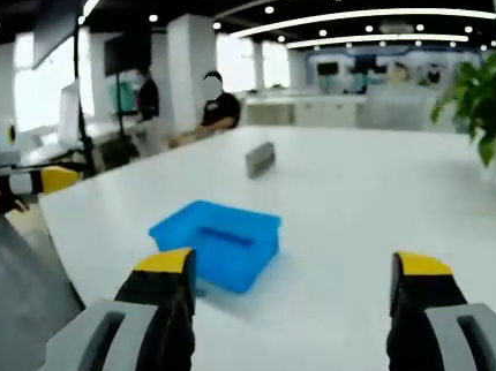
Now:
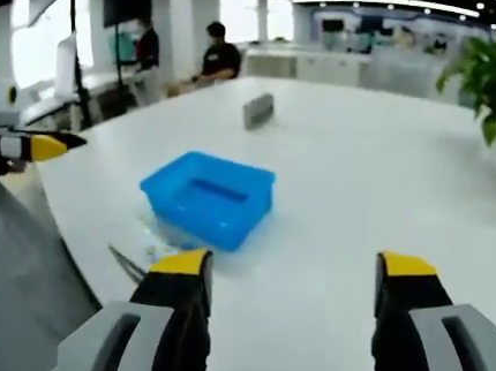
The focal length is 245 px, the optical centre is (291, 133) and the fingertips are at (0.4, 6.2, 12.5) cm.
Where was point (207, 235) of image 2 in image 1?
[216, 280]
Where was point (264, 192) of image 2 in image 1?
[271, 237]
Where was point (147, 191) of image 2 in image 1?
[155, 238]
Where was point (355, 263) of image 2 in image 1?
[363, 296]
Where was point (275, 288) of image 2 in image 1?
[286, 326]
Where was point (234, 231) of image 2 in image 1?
[243, 274]
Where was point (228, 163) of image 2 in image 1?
[234, 210]
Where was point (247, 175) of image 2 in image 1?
[253, 221]
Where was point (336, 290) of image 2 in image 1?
[346, 324]
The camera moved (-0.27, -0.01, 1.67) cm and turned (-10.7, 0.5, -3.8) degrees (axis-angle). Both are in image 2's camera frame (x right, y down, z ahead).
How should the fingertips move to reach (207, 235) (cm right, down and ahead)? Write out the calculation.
Match in image 1: (216, 280)
Lens distortion: too large to triangulate
Depth by eye ≈ 26.2 cm
Right of the camera ≈ -10.1 cm
Down from the camera ≈ 12.3 cm
Offset = (right, down, depth) - fingertips = (-10.1, 12.3, 26.2) - (0.4, 6.2, 12.5) = (-10.5, 6.1, 13.7) cm
Between the fingers? no
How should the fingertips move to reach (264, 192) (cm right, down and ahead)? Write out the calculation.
Match in image 1: (271, 237)
Lens distortion: small
Without the rotation = (271, 237) rotated by (10.7, -0.5, 3.8) degrees = (265, 185)
Shift in y = 185 - 192 = -7 px, too small to triangulate
Depth by eye ≈ 30.3 cm
Right of the camera ≈ -3.5 cm
Down from the camera ≈ 7.6 cm
Offset = (right, down, depth) - fingertips = (-3.5, 7.6, 30.3) - (0.4, 6.2, 12.5) = (-3.9, 1.4, 17.8) cm
Between the fingers? no
